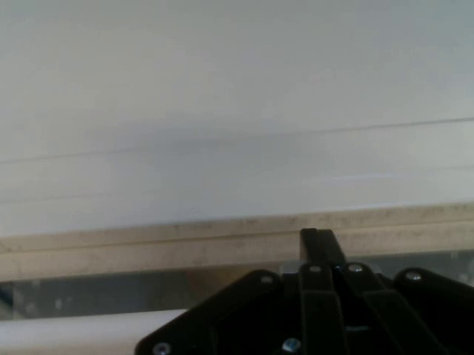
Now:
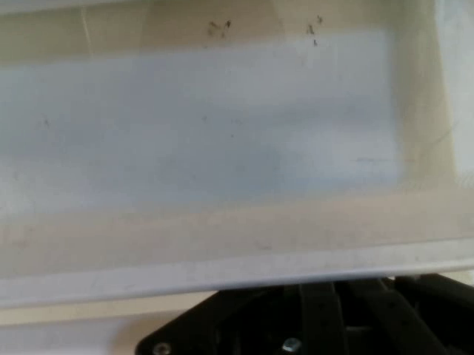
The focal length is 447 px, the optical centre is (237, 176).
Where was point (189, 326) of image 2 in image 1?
on the gripper
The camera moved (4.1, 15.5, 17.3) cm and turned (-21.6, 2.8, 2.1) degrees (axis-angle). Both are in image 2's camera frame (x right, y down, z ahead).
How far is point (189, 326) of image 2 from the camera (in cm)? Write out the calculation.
Match in image 1: it moves with the camera, so can't triangulate
Depth ~ 11.1 cm
